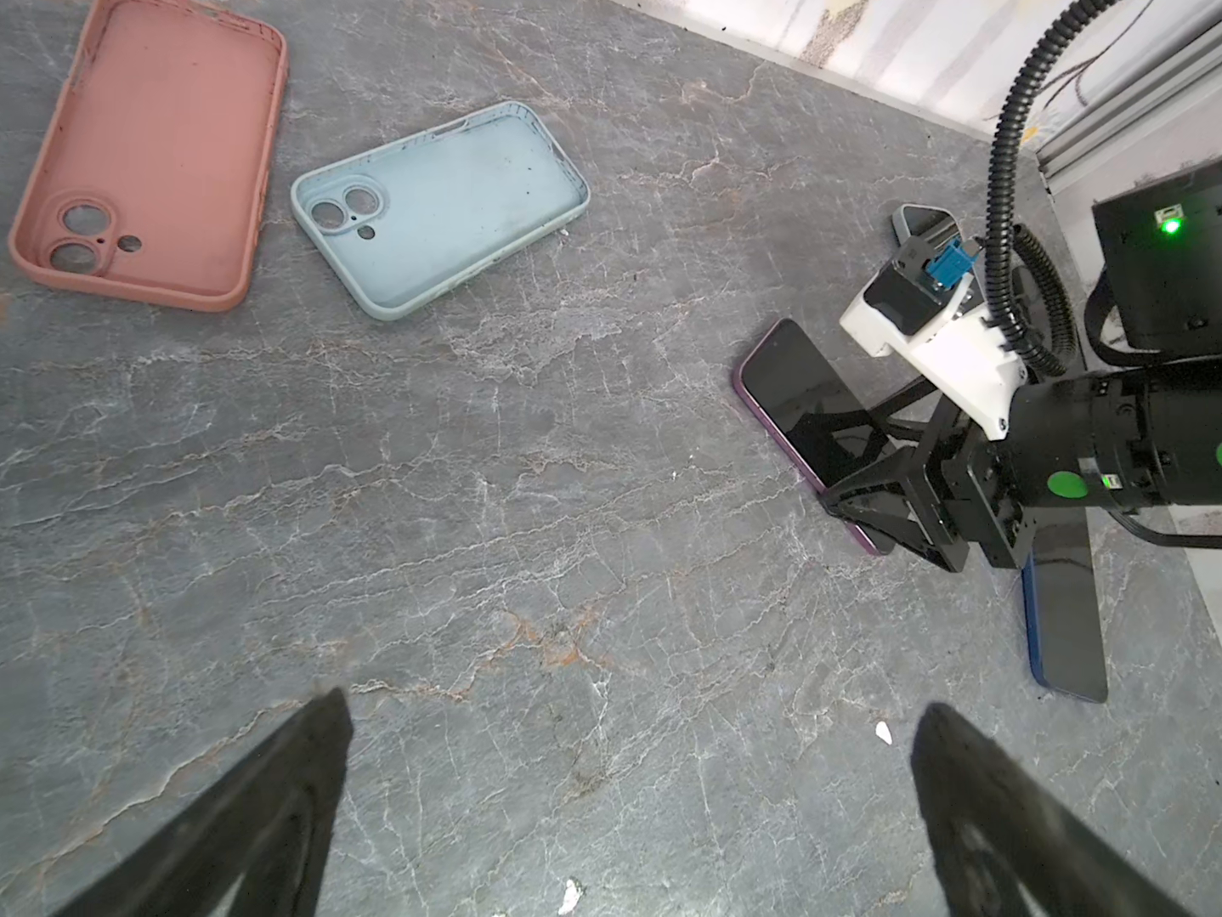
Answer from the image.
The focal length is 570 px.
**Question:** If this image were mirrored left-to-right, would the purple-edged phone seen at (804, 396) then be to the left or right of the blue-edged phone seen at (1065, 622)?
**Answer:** right

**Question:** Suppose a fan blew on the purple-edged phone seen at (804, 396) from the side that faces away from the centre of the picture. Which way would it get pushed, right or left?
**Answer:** left

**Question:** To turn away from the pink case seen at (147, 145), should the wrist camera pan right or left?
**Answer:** right

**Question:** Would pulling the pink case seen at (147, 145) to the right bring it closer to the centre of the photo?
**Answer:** yes

